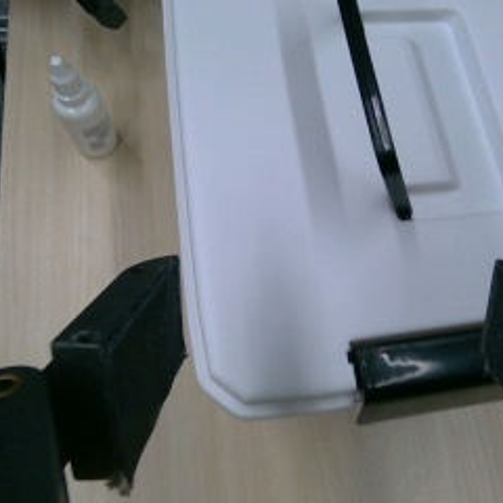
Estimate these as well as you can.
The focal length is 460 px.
- What width must the gripper clear to close on the bottle at (84,112)? Answer in centimeters.
- About 2.9 centimeters.
- Tell me how far into the scene the bottle at (84,112) sits, measured from the camera. Answer in centimeters.
- About 28.8 centimeters.
